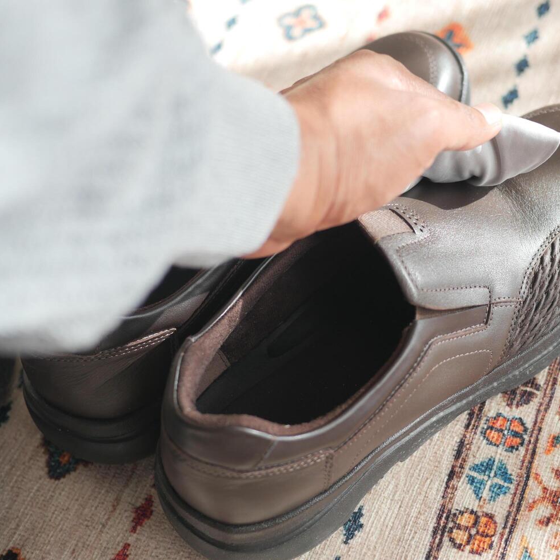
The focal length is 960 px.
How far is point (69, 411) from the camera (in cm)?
45.9
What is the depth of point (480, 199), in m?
0.46
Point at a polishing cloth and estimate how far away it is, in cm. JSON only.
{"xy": [497, 155], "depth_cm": 44.3}
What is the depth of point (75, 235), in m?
0.30
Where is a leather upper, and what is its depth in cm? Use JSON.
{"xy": [450, 339], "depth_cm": 42.3}
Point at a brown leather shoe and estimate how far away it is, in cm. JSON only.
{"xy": [153, 334], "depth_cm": 43.4}
